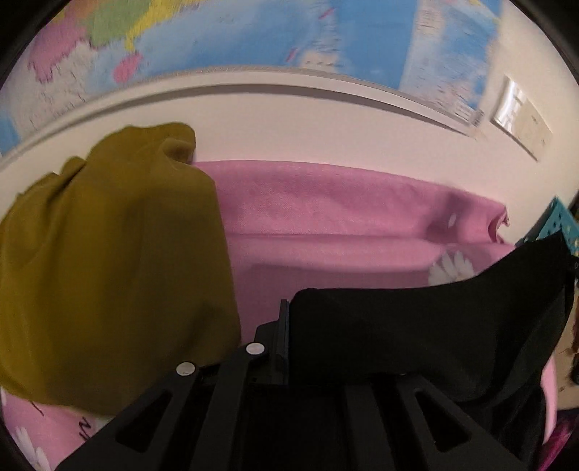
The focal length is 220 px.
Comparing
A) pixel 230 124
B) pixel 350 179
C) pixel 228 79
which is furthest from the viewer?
pixel 350 179

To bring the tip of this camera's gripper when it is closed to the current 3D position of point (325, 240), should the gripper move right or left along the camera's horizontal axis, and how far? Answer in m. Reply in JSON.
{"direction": "right", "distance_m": 0.041}

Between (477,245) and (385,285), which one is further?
(477,245)

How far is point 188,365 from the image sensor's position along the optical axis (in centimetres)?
7.1

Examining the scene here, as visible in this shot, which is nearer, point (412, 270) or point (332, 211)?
point (412, 270)

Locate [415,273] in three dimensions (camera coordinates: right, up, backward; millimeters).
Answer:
(151, -27, -235)

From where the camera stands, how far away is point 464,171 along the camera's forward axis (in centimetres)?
26.7

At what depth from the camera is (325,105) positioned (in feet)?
0.657

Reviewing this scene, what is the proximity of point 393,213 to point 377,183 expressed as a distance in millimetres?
53

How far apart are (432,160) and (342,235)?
18.4cm

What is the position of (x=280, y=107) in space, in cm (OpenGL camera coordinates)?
(-0.8, 15.1, -20.0)

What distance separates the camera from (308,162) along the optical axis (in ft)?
0.850

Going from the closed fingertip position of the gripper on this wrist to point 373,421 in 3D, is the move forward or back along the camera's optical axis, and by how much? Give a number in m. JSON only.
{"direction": "back", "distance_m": 0.088}

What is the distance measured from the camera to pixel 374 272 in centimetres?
23.1

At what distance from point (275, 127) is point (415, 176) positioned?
0.213m

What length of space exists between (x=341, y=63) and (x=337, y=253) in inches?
8.11

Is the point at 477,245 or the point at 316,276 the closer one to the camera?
the point at 316,276

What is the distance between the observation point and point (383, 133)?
0.228 metres

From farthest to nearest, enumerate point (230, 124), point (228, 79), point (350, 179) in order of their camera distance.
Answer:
point (350, 179) > point (230, 124) > point (228, 79)

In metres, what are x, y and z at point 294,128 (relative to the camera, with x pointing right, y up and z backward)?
(0.007, 0.136, -0.223)

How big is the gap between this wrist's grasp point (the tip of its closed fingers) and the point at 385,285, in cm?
13.9

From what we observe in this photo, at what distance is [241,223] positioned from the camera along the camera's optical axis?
0.843 feet

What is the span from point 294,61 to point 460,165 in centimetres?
29.1

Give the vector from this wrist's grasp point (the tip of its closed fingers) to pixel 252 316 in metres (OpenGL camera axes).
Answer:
(-0.032, -0.023, -0.059)

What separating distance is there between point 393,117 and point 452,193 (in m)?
0.180

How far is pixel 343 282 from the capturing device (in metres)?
0.220

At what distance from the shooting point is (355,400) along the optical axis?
5.2 cm
